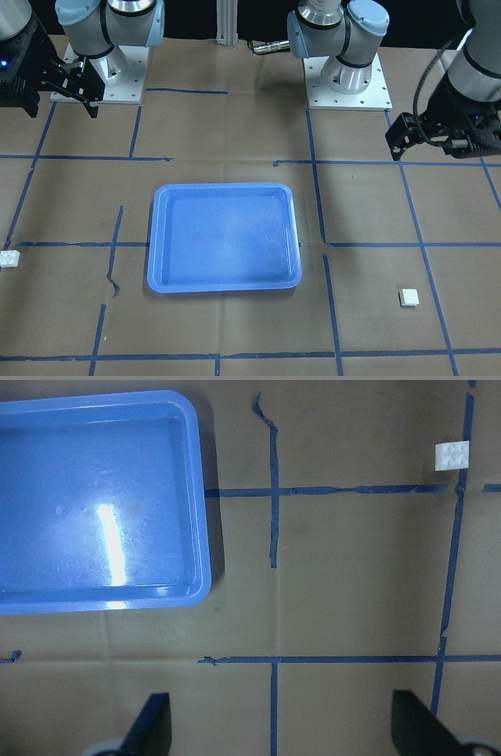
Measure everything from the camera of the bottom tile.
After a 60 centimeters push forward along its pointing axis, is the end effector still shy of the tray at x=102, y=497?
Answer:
no
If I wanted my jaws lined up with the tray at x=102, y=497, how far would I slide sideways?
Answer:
21.1 centimeters to the left
